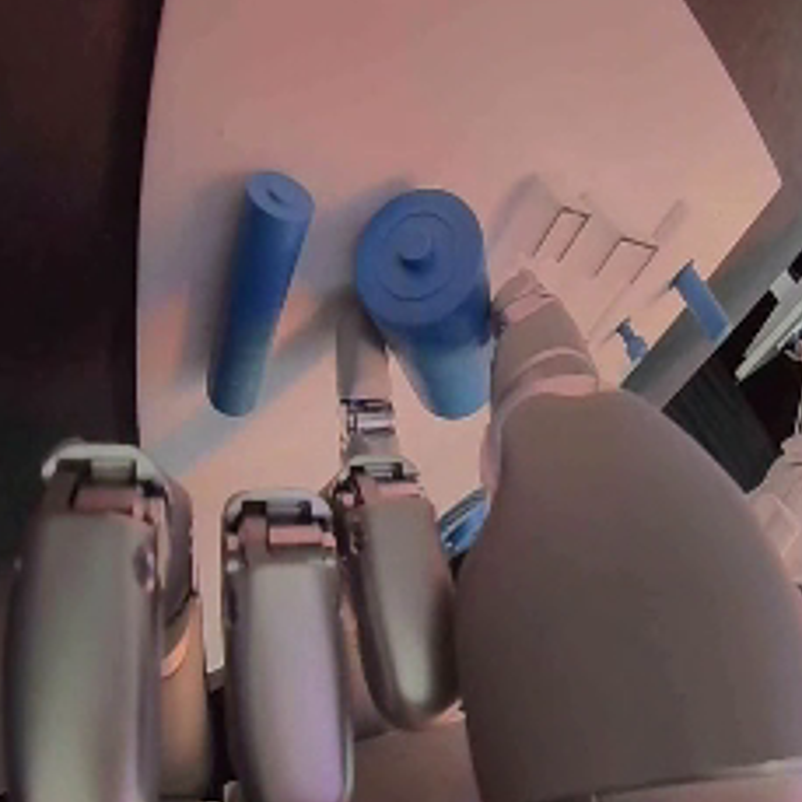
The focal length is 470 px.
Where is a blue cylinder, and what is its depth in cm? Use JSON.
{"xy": [274, 218], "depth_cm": 7.8}
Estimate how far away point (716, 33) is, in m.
0.133
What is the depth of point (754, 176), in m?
0.252
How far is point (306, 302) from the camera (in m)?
0.120
